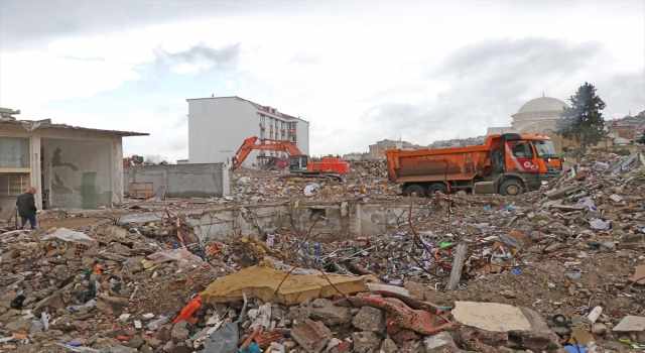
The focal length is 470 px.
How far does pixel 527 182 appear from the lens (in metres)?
14.0

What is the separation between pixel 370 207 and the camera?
48.9 feet

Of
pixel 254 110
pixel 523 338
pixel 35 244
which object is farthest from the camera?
pixel 254 110

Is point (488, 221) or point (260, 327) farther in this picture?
point (488, 221)

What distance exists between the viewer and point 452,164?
15.4 m

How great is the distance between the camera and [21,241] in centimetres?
824

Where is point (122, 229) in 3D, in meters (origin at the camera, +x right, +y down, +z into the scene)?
(-4.00, 1.06, 9.39)

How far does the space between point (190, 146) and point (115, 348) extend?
1796 inches

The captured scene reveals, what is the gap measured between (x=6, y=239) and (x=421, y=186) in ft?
39.6

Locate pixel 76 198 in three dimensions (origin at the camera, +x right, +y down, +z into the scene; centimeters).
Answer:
(-820, 72, 1561)

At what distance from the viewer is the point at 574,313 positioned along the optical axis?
5.04m

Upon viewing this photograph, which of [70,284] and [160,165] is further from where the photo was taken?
[160,165]

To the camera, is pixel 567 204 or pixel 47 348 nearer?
pixel 47 348

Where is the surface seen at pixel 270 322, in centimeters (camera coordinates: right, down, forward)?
(-52, 145, 467)

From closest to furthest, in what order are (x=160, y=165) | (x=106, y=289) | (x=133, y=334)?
(x=133, y=334)
(x=106, y=289)
(x=160, y=165)

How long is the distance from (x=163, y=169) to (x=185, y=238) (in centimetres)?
1086

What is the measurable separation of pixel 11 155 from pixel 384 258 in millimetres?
10101

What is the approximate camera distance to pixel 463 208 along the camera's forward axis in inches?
493

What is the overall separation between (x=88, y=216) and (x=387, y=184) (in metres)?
13.9

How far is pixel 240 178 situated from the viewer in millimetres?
23125

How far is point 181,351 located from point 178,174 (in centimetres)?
1644

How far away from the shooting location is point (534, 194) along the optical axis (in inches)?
502

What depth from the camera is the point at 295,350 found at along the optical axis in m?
4.30
